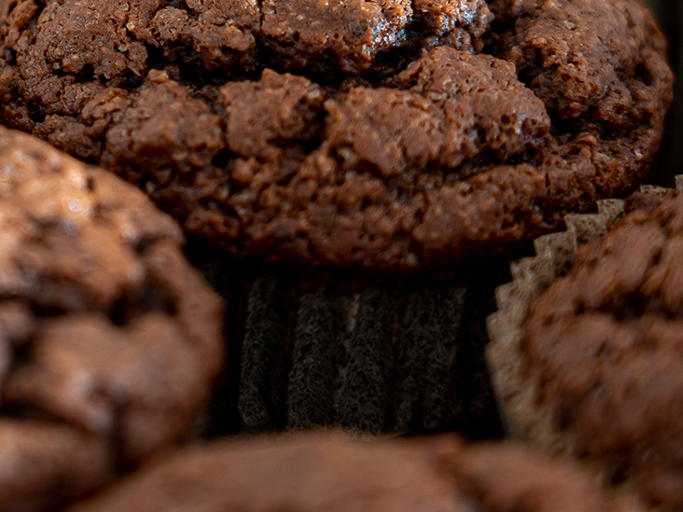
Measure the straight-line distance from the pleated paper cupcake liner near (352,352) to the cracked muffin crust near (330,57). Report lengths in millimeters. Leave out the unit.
33
